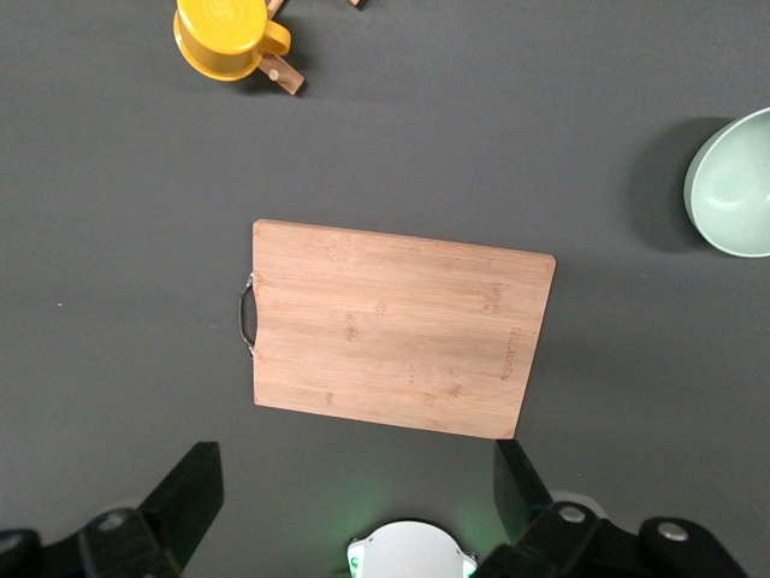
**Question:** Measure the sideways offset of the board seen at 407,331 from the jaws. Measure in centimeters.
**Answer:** Close to 3.1 centimeters right.

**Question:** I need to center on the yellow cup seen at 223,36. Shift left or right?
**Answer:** Confirmed: left.

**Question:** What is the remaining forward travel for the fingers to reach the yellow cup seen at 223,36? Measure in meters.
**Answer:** Around 0.218 meters to go.

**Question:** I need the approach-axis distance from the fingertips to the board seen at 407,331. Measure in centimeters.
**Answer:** About 37.6 centimeters.

